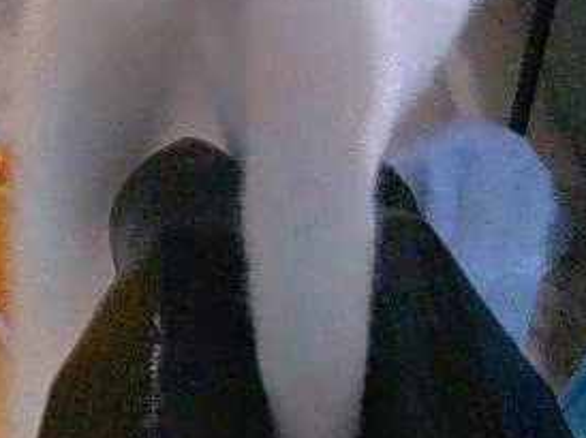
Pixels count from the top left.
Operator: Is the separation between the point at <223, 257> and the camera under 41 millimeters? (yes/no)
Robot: no
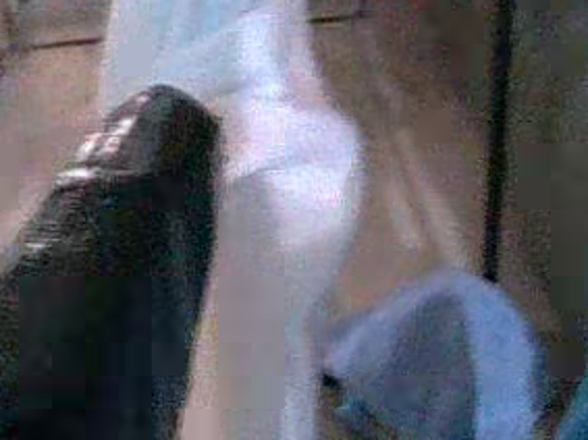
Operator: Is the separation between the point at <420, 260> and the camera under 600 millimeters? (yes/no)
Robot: no
